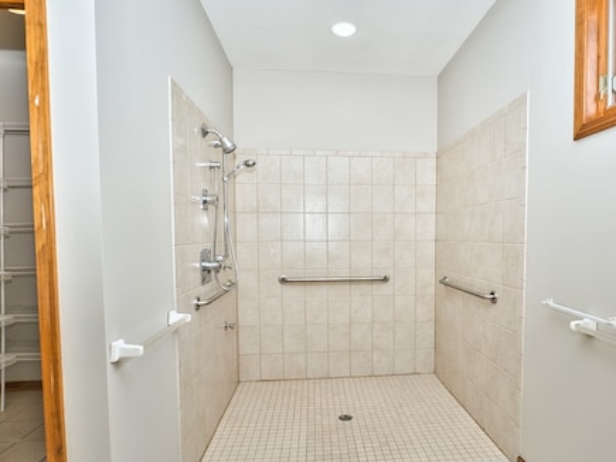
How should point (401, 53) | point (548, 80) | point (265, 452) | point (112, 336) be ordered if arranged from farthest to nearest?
point (401, 53) → point (265, 452) → point (548, 80) → point (112, 336)

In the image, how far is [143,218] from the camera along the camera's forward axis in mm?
1461

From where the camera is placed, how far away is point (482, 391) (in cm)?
208

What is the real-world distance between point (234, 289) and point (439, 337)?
1751 mm

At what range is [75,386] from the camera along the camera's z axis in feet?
3.76

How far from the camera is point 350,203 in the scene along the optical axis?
10.0 ft

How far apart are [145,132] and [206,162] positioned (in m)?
0.77

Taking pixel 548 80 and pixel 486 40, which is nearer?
pixel 548 80

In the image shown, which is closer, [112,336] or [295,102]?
[112,336]

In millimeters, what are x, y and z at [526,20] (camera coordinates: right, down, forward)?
(1098, -1044, 1750)

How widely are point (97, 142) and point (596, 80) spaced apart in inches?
69.9

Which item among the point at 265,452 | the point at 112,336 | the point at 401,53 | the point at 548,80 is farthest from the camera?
the point at 401,53

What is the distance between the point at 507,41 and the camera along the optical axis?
1923mm

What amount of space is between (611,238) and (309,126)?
239 centimetres

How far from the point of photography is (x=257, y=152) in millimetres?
3100

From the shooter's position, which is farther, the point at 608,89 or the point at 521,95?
the point at 521,95

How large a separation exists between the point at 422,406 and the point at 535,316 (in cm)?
123

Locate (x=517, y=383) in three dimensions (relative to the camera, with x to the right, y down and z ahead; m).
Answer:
(1.11, 0.81, 1.71)

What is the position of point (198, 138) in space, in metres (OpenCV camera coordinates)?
(-0.58, -0.50, 2.17)

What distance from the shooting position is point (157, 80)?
1644 millimetres

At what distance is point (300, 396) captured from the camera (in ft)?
8.93

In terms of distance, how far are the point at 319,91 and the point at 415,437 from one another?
2.70 m

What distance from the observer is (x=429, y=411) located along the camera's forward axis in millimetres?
2345
